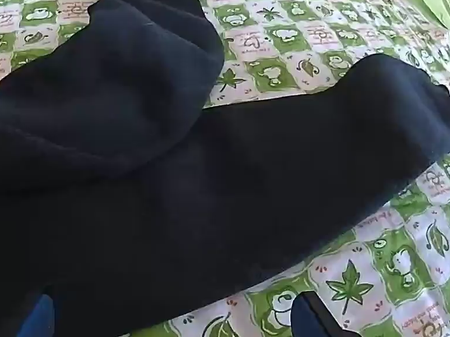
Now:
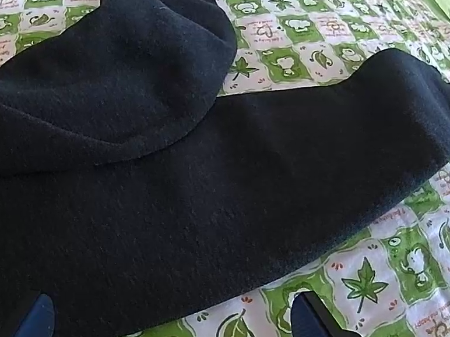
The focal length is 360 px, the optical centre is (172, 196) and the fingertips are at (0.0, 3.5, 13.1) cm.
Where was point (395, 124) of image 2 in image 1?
[378, 130]
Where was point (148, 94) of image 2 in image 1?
[135, 110]
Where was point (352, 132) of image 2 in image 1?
[335, 139]
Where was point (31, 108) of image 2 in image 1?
[25, 125]
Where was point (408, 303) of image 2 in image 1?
[394, 304]
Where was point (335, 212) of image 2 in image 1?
[319, 216]
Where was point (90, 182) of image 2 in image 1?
[80, 196]
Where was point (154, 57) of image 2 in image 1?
[140, 73]
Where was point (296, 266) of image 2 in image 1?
[281, 270]
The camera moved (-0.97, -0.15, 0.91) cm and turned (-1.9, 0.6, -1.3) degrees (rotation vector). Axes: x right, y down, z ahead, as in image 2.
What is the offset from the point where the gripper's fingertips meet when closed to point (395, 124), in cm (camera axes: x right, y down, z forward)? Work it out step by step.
Match in image 1: (378, 130)
Lens distortion: too large to triangulate
Estimated depth ≈ 21.0 cm
Right of the camera ≈ 15.4 cm
Down from the camera ≈ -5.0 cm
From the fingertips = (right, down, depth) - fingertips = (15.4, -5.0, 21.0) - (0.0, 3.5, 13.1) = (15.4, -8.5, 7.9) cm
Between the fingers? no
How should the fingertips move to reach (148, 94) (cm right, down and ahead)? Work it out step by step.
Match in image 1: (135, 110)
Lens distortion: small
Without the rotation = (135, 110) rotated by (1.9, -0.6, 1.3) degrees = (133, 96)
Parallax in x = 133 - 148 = -15 px
Pixels from centre = 133 - 172 = -39 px
Depth = (focal length · move right - pixels from centre · move ahead) / parallax = (360 · (-0.97) - (-39) · 0.91) / (-15) = (-349.2 - (-35.49)) / (-15) = -313.71 / (-15) = 20.9 cm
Right of the camera ≈ -1.4 cm
Down from the camera ≈ -6.1 cm
From the fingertips = (right, down, depth) - fingertips = (-1.4, -6.1, 20.9) - (0.0, 3.5, 13.1) = (-1.4, -9.6, 7.8) cm
Between the fingers? no
